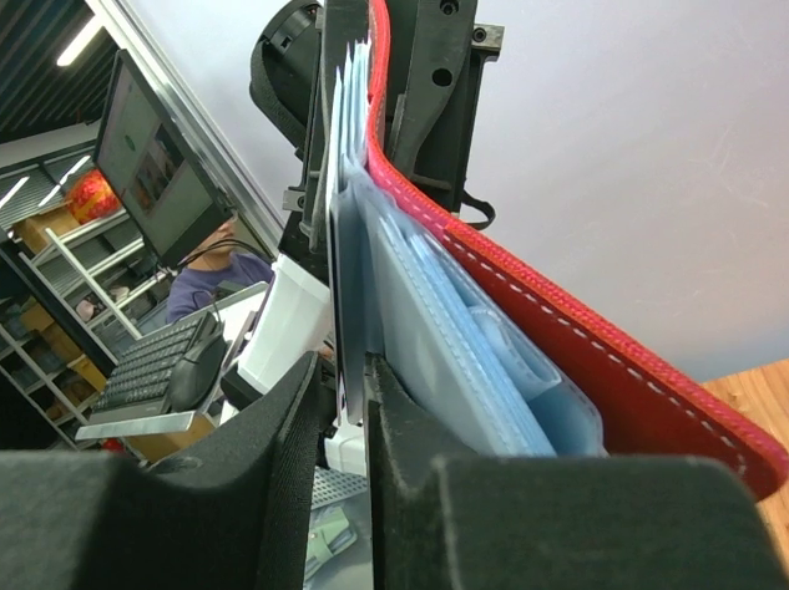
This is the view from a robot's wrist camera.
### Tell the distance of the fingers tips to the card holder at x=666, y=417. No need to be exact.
Approx. 79 mm.

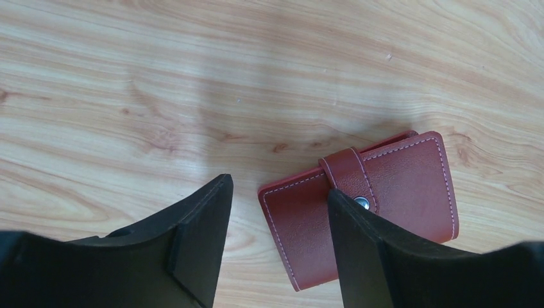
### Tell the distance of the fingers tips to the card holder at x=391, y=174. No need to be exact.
Approx. 63 mm.

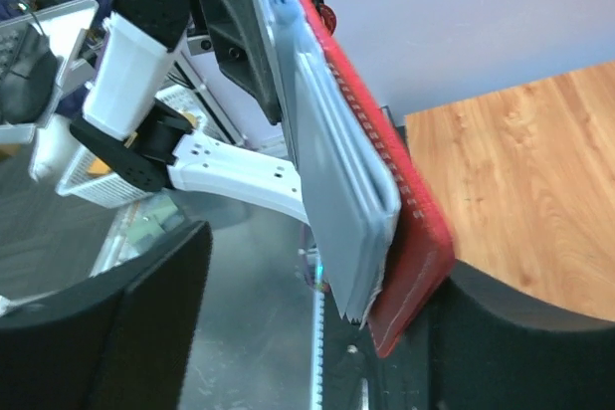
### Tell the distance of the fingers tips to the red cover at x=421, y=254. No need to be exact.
Approx. 69 mm.

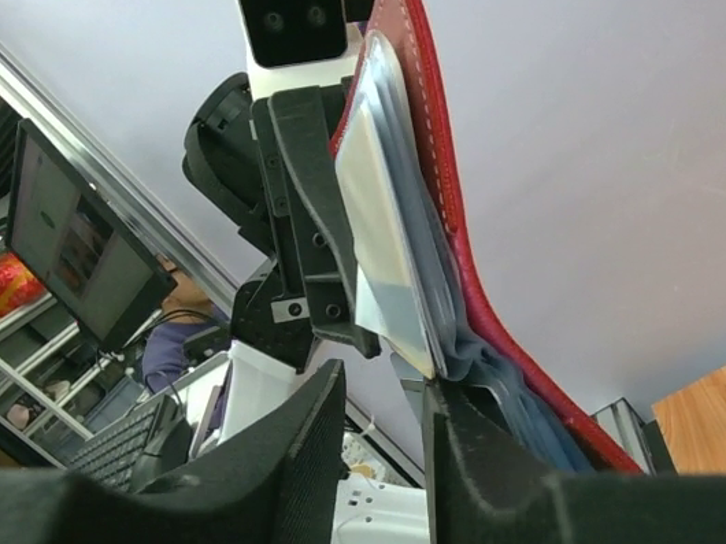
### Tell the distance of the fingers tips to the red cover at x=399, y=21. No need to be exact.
Approx. 82 mm.

